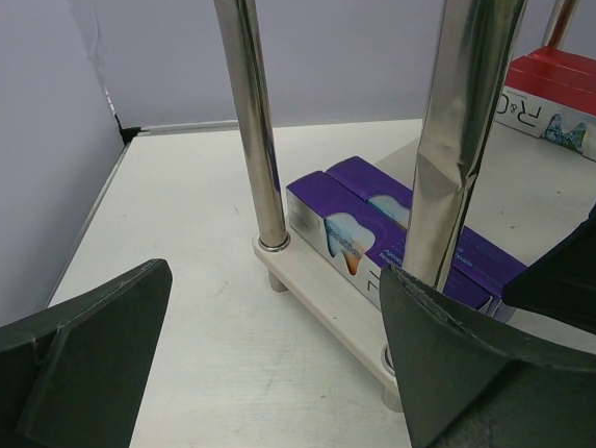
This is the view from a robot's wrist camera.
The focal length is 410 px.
Sideways move to line up with the purple carton at column 355, row 237, please. Report lengths in m. Digits only. Count right as positive.
Answer:
0.056
What's the remaining forward stroke to the purple carton at column 355, row 237? Report lengths in m. Digits only.
Answer:
0.114
